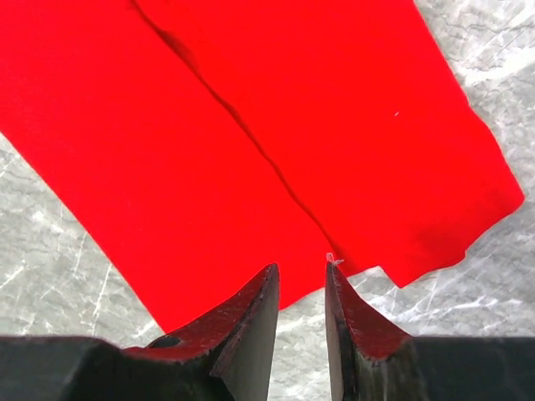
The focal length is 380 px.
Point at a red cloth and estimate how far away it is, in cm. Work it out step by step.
Location: (222, 139)
Opposite edges: (32, 165), (505, 165)
Size in the image = 505 − 32 = 473 px
True size ≈ 29.4 cm
Depth = focal length × true size / size in the image = 380 × 29.4 / 473 = 23.6 cm
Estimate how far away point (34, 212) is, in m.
0.254
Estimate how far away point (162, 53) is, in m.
0.210
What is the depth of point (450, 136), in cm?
21.3
